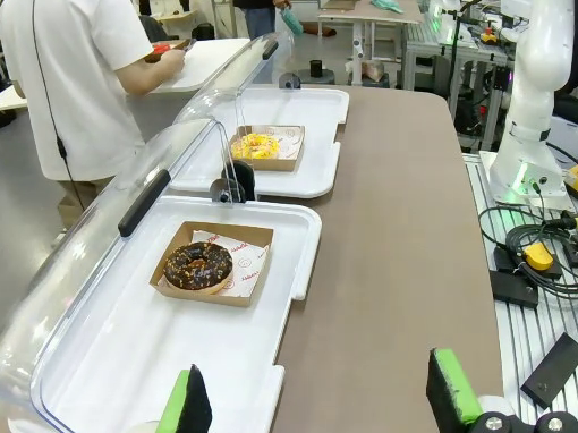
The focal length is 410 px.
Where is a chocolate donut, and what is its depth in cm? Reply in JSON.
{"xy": [197, 266], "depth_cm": 53.9}
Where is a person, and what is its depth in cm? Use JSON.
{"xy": [78, 61], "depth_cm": 80.2}
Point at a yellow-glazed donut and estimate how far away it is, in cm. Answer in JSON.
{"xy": [255, 144], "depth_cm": 76.6}
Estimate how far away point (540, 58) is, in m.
0.670
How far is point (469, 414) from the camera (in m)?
0.094
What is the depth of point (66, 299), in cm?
30.5
